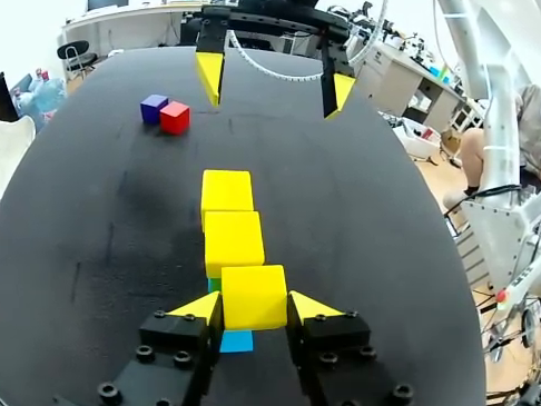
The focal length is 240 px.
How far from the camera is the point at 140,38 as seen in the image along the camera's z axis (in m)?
2.111

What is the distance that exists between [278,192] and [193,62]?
40.7 cm

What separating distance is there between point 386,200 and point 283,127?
0.616 ft

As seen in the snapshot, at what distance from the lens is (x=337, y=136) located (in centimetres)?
36.9

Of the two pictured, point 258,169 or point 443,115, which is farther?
point 443,115

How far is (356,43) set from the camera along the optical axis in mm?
1747

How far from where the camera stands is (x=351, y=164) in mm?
331

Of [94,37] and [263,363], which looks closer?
[263,363]

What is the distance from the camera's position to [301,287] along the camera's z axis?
0.206m

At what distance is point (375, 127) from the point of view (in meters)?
0.427

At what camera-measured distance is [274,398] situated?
0.140 m

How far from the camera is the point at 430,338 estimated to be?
19.1 cm

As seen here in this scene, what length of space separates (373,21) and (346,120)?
1902mm

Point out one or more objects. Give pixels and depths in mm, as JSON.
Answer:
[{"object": "counter", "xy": [88, 224], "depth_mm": 188}]

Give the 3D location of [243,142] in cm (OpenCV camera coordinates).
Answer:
(-3.6, -8.1, 30.6)

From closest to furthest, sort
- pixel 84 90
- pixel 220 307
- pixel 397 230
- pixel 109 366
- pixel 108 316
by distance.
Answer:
1. pixel 220 307
2. pixel 109 366
3. pixel 108 316
4. pixel 397 230
5. pixel 84 90

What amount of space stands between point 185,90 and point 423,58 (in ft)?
10.121

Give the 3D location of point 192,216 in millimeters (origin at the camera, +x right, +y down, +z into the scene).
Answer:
(-78, 13, 224)
